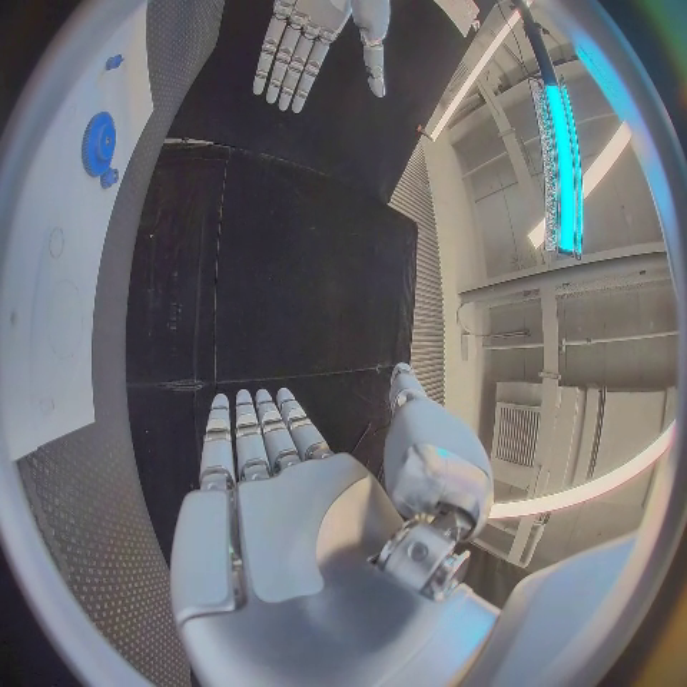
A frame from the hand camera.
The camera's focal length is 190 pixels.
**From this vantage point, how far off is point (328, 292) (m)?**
Close to 0.893m.

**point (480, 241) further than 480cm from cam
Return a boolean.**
false

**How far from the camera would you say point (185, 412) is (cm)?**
The camera is 60.7cm from point (185, 412).

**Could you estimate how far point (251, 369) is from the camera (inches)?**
I'd estimate 29.3in.

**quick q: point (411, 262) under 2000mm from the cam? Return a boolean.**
true

